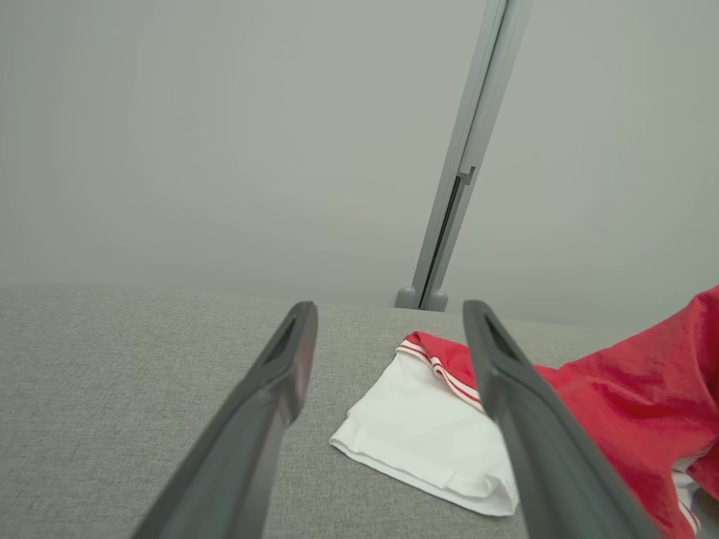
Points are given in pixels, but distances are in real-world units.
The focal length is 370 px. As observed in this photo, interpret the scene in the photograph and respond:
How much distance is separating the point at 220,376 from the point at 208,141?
1.497ft

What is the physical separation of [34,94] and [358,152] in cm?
47.2

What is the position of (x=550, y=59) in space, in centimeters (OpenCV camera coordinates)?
(31.7, -35.2, 59.0)

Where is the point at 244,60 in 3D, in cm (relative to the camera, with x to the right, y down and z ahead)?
(-16.7, -30.7, 56.6)

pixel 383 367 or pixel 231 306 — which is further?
pixel 231 306

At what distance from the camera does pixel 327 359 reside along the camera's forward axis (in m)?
0.32

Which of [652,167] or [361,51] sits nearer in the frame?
[361,51]

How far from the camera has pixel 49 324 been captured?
12.39 inches

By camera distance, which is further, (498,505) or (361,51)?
(361,51)

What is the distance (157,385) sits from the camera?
0.865ft

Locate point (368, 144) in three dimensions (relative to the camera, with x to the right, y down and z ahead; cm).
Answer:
(1.7, -21.2, 63.3)

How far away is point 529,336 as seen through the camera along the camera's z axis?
41.4cm

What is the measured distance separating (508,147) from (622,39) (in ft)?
0.83

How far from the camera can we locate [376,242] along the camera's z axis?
0.71 meters

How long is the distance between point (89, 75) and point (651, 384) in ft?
2.50

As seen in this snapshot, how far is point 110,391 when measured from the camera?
254 mm

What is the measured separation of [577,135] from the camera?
643 mm

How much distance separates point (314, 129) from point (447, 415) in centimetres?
50.6

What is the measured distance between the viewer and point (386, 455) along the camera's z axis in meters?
0.23

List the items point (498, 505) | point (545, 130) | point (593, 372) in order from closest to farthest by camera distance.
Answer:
1. point (498, 505)
2. point (593, 372)
3. point (545, 130)

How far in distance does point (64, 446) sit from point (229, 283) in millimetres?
523

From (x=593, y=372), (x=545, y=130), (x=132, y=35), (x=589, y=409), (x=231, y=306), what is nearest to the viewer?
(x=589, y=409)

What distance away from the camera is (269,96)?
590 millimetres
